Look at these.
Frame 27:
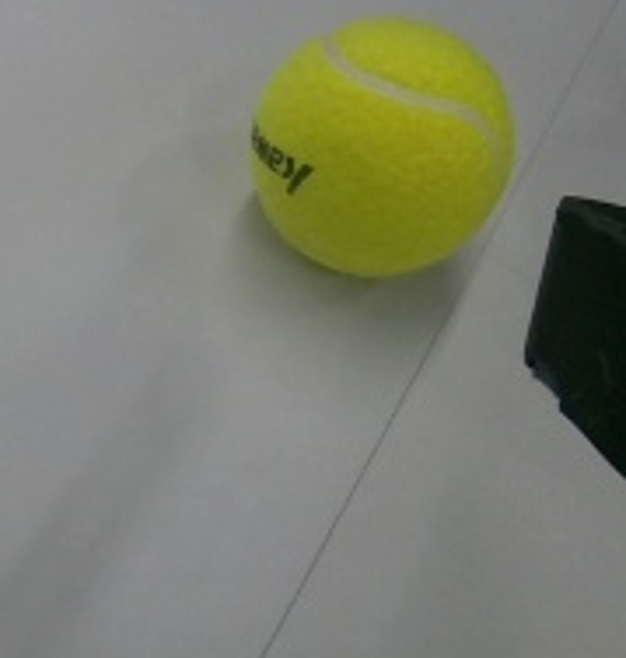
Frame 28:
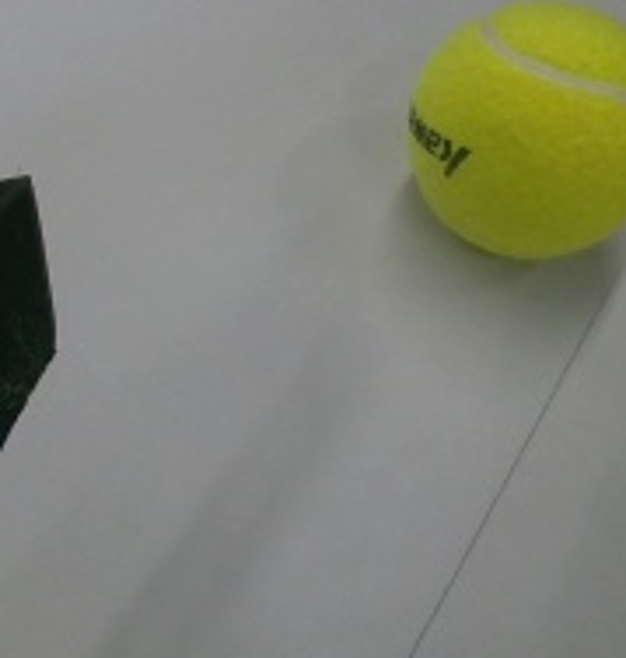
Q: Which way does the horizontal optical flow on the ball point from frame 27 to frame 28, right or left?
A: Right
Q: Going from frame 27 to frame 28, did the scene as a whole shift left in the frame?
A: No
